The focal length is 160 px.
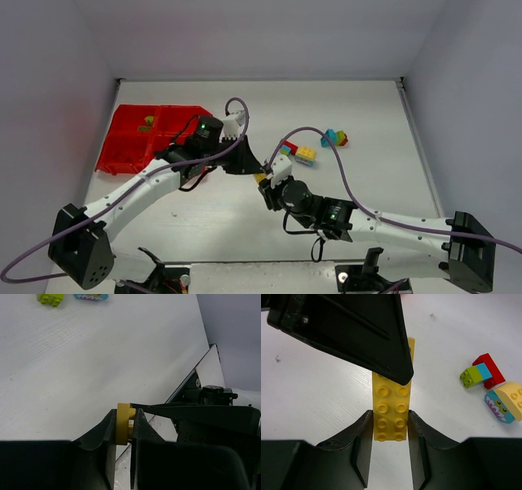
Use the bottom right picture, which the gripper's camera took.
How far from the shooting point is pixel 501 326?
1.208 feet

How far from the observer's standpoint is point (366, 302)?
0.282ft

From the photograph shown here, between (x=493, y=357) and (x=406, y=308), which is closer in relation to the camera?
(x=493, y=357)

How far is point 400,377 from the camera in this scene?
119mm

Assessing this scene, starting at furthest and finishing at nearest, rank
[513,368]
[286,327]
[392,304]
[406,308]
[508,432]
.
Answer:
[406,308] → [513,368] → [508,432] → [392,304] → [286,327]

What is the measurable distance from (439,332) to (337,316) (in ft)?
1.055

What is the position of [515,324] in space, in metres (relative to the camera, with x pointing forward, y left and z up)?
(0.371, -0.293, 0.156)

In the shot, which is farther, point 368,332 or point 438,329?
point 438,329

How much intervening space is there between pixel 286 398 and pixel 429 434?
0.311 m

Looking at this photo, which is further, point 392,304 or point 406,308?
point 406,308

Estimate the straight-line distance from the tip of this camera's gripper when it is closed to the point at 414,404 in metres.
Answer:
0.162

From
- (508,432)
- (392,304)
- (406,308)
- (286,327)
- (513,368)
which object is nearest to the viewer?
(286,327)

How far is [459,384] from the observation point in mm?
319

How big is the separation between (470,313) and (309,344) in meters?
0.412

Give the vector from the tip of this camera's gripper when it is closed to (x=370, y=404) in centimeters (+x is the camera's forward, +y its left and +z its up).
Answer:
(15.4, 3.6, -0.5)

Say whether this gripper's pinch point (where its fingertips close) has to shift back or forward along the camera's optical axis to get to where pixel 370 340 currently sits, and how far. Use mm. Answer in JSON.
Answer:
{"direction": "back", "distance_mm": 52}

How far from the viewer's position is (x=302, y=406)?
0.301 meters

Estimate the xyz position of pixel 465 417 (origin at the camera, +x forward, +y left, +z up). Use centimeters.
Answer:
(29.7, -13.9, -4.9)

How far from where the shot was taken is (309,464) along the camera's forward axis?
0.041 metres

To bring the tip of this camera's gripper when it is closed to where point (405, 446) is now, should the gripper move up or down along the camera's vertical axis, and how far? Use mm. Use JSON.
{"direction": "down", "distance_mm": 75}

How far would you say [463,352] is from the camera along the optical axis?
0.343m

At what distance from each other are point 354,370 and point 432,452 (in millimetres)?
290

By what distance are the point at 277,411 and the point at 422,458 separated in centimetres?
31.9

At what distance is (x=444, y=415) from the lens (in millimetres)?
298

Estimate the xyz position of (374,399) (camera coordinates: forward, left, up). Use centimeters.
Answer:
(13.6, 1.3, -0.7)

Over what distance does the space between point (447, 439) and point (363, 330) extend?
0.075 meters

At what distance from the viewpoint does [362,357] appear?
101mm
